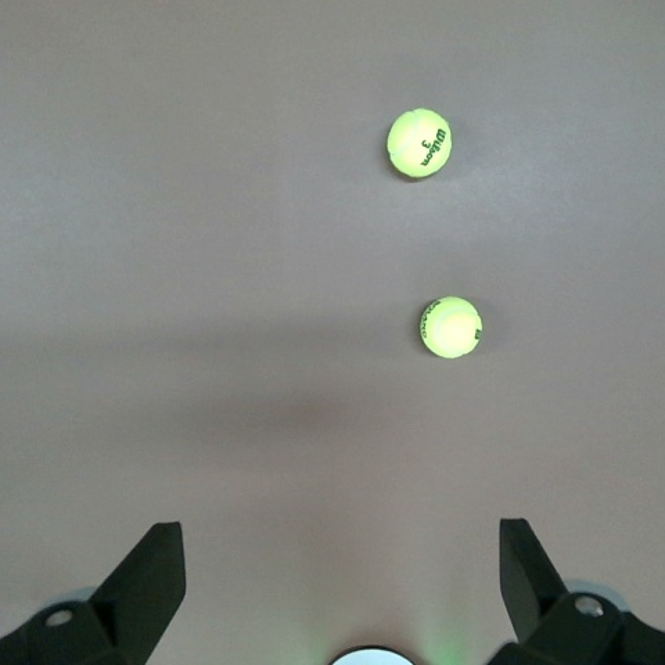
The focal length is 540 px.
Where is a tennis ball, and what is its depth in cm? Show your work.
Pixel: (419, 142)
Edges: (405, 172), (434, 112)
Apparent span = sqrt((434 - 405)^2 + (172 - 112)^2) = 67 px
Real span: about 6.6 cm
Distance from the camera = focal length * real span / apparent span = 540 * 6.6 / 67 = 53.2 cm
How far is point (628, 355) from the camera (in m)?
0.639
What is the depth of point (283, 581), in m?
0.697
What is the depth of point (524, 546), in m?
0.130
